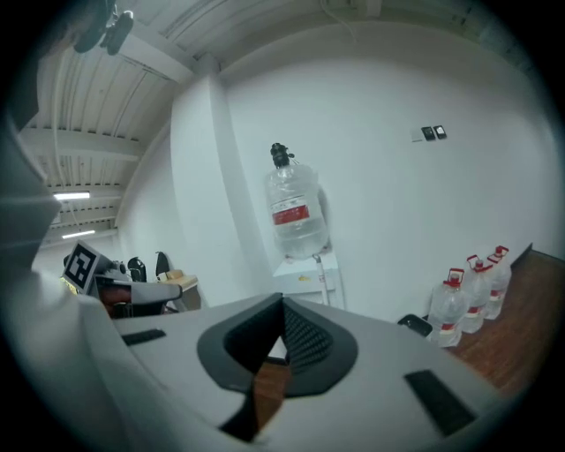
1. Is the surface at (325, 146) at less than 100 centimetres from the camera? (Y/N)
Y
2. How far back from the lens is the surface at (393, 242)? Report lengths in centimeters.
66.3 centimetres
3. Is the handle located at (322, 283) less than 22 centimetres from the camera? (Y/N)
N
